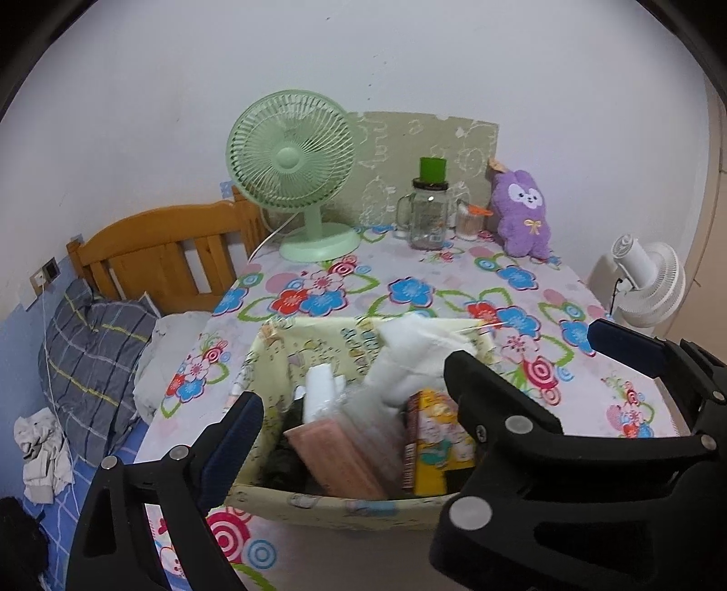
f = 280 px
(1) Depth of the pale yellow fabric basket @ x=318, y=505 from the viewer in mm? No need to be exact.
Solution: about 119 millimeters
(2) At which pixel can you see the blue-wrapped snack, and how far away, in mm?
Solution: no blue-wrapped snack visible
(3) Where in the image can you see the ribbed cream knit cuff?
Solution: not in frame
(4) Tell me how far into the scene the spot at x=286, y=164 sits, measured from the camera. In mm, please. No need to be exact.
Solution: about 367 millimeters
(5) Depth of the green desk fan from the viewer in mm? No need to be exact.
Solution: about 374 millimeters
